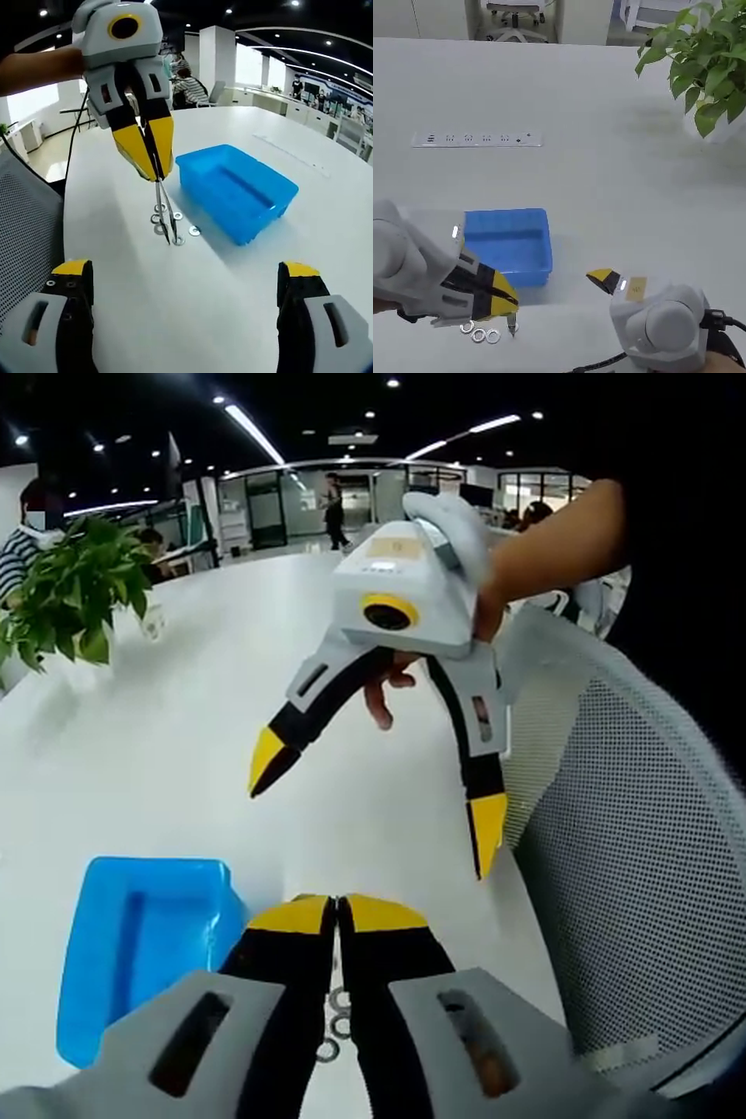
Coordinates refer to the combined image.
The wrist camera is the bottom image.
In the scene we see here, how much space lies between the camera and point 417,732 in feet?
1.19

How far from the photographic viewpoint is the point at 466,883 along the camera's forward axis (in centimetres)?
23.0

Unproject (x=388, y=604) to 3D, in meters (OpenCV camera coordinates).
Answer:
(0.008, -0.063, 0.137)

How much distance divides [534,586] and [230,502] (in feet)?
21.36

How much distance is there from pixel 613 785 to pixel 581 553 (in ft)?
0.59

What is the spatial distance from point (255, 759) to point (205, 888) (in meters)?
0.10

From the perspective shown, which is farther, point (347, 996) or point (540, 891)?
point (540, 891)

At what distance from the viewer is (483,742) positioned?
6.81 inches

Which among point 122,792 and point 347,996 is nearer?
point 347,996

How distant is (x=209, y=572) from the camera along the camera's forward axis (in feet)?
4.34

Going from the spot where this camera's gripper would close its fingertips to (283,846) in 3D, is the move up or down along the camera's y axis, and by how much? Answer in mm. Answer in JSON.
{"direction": "down", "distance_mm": 24}

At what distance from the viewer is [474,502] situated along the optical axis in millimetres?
3850

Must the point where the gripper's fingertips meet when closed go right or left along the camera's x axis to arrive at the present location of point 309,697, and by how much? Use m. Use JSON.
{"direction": "left", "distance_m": 0.029}

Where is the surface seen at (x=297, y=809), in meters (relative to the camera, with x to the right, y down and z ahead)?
(-0.066, 0.056, 0.283)

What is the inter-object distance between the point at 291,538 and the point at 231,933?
6481 mm

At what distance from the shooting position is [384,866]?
9.55 inches

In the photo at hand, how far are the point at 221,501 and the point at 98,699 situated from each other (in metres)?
6.21

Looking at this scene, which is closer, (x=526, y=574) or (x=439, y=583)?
(x=439, y=583)

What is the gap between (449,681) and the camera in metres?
0.18

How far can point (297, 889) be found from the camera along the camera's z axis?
0.23 meters

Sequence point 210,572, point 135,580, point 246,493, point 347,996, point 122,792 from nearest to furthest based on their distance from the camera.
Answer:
point 347,996, point 122,792, point 135,580, point 210,572, point 246,493

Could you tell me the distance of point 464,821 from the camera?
274 millimetres

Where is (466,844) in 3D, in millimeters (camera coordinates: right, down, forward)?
(79, 81, 257)

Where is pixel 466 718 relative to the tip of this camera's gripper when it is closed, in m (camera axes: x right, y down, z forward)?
(0.062, -0.074, 0.061)

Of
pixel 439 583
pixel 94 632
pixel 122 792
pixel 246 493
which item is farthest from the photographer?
pixel 246 493

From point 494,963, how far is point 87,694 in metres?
0.75

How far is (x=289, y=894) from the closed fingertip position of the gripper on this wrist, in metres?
0.13
